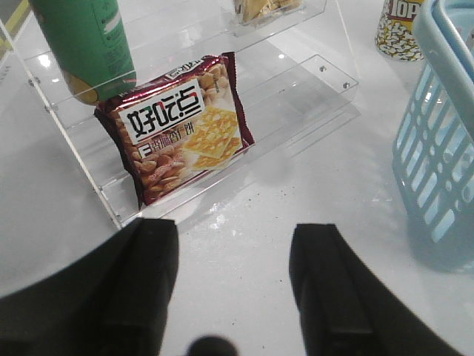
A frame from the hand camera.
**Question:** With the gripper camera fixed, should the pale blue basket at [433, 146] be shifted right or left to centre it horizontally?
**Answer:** left

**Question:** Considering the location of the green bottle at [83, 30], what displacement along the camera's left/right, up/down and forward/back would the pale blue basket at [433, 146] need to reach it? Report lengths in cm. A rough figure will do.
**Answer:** left: 30 centimeters; up: 9 centimeters; back: 4 centimeters

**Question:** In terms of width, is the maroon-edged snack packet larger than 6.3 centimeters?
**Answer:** yes

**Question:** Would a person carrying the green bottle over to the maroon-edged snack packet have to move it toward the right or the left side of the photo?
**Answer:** right

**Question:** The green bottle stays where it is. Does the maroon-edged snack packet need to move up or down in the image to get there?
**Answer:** up

